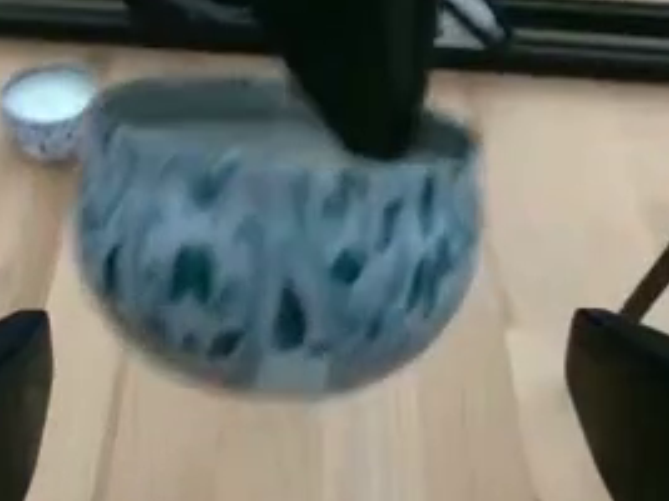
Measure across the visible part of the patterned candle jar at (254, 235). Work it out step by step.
True size ≈ 5.6 cm
Opposite edges: (78, 223), (478, 252)
Size in the image = √((478 − 78)² + (252 − 223)²) = 401 px
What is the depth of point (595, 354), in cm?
10.0
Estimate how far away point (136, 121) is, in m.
0.126
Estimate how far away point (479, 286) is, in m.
0.432
